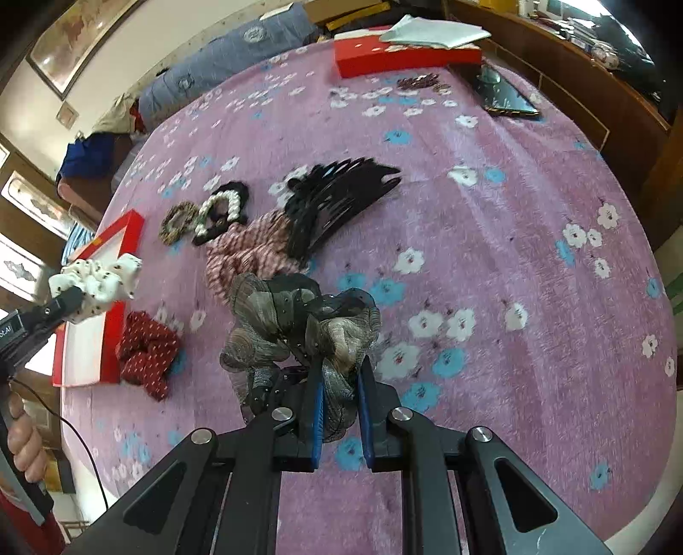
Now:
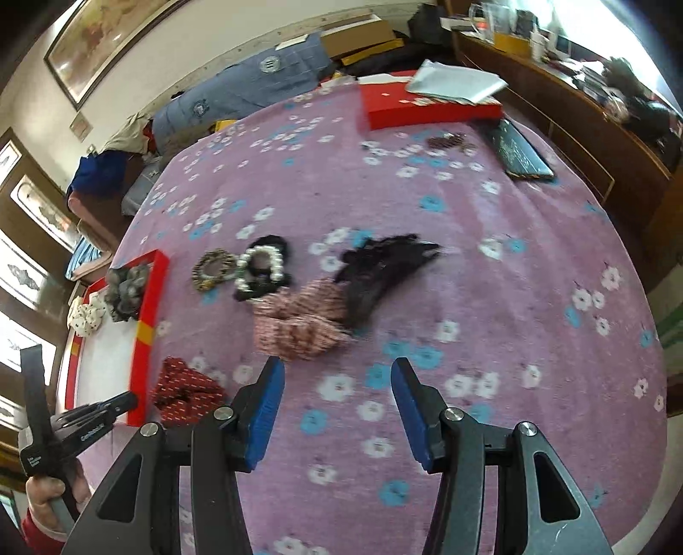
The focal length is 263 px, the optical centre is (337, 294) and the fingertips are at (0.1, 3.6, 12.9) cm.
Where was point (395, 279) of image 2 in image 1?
[350, 207]
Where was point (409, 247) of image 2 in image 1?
[364, 171]
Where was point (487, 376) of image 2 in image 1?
[461, 314]
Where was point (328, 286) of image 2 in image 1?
[276, 218]
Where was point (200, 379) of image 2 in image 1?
[158, 327]
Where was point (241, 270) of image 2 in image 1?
[201, 216]
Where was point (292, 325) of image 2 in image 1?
[236, 258]
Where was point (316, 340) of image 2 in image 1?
[258, 271]
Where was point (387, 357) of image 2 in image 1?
[341, 290]
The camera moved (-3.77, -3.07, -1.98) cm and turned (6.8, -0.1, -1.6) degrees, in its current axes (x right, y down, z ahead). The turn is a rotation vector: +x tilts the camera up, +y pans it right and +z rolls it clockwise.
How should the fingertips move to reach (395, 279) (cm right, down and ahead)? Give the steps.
Match in image 1: (350, 207)
Lens distortion: small
With the camera's turn undone = (350, 207) rotated by (-6.8, 0.1, 1.6) degrees = (352, 241)
Parallax in x = 352 - 395 = -43 px
Pixels from centre = 352 - 337 = 15 px
Depth = (focal length * move right - pixels from centre * move ahead) / parallax = (263 * (-3.77) - 15 * (-1.98)) / (-43) = (-991.51 - (-29.7)) / (-43) = -961.81 / (-43) = 22.4 cm
Right of the camera: about 5.1 cm
Down from the camera: about -1.3 cm
From the fingertips = (right, down, depth) - fingertips = (5.1, -1.3, 22.4) - (0.1, 3.6, 12.9) = (5.0, -4.9, 9.5) cm
Between the fingers? no
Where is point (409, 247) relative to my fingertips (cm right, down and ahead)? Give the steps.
Match in image 1: (364, 171)
Lens distortion: small
With the camera's turn undone = (364, 171) rotated by (-6.8, 0.1, 1.6) degrees = (366, 208)
Parallax in x = 366 - 409 = -43 px
Pixels from centre = 366 - 337 = 29 px
Depth = (focal length * move right - pixels from centre * move ahead) / parallax = (263 * (-3.77) - 29 * (-1.98)) / (-43) = (-991.51 - (-57.42)) / (-43) = -934.09 / (-43) = 21.7 cm
Right of the camera: about 6.2 cm
Down from the camera: about -4.0 cm
From the fingertips = (right, down, depth) - fingertips = (6.2, -4.0, 21.7) - (0.1, 3.6, 12.9) = (6.1, -7.6, 8.8) cm
Between the fingers? no
